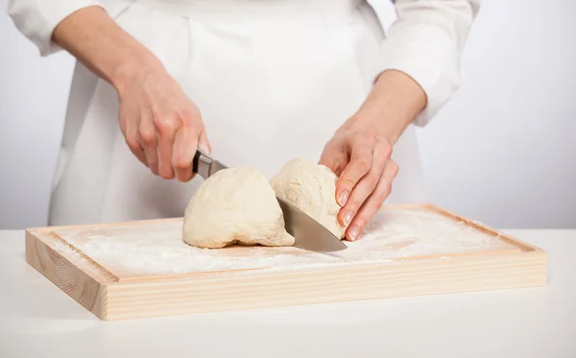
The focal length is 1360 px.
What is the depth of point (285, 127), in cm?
196.3
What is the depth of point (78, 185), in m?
1.960
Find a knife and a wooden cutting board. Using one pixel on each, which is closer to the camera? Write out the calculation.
Knife: at (292, 213), depth ≈ 168.8 cm
Wooden cutting board: at (276, 274), depth ≈ 150.5 cm
Comparison: 150.5 < 168.8
Answer: wooden cutting board
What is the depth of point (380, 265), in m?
1.544
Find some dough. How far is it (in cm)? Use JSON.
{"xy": [235, 211], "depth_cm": 166.5}
